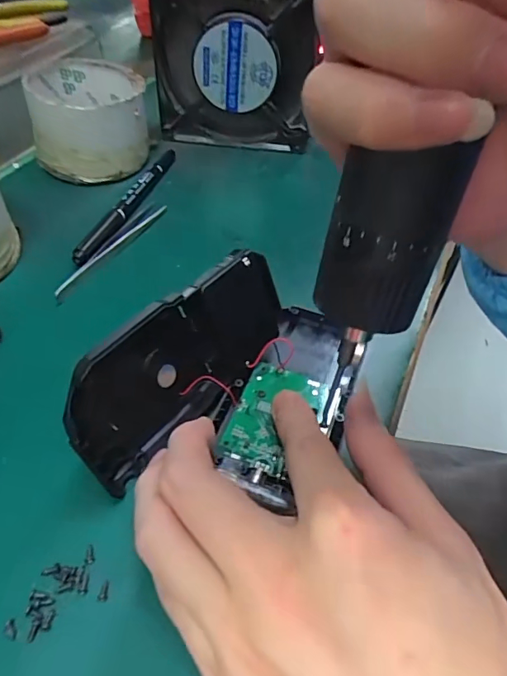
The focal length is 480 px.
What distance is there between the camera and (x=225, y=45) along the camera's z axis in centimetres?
33.7

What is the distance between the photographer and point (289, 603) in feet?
0.44

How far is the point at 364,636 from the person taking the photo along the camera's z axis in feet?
0.41

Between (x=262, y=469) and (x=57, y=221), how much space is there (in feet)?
0.75

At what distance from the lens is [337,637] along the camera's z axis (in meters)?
0.13

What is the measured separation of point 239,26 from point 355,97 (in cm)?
26.4

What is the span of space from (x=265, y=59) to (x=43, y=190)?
183mm

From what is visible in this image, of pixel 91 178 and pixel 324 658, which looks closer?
pixel 324 658

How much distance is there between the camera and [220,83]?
1.172 feet

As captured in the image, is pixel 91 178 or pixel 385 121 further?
pixel 91 178

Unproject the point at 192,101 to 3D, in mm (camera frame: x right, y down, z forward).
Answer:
(-50, -193, 391)

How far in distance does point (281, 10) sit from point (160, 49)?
10.3 centimetres

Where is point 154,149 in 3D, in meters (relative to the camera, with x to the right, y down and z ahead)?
(-0.079, -0.152, 0.386)

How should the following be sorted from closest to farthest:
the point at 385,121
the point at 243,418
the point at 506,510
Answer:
1. the point at 385,121
2. the point at 243,418
3. the point at 506,510

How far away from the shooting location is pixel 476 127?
108mm

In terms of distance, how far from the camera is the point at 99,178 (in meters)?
0.35

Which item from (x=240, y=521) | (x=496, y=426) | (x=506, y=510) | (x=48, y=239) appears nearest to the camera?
(x=240, y=521)

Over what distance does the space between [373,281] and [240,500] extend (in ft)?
0.27

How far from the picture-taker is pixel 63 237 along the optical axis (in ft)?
1.04

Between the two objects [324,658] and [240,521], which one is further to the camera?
[240,521]

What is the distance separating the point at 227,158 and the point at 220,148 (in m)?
0.01

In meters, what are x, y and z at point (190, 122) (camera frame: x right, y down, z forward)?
(-0.052, -0.177, 0.395)

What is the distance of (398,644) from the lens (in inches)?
4.88
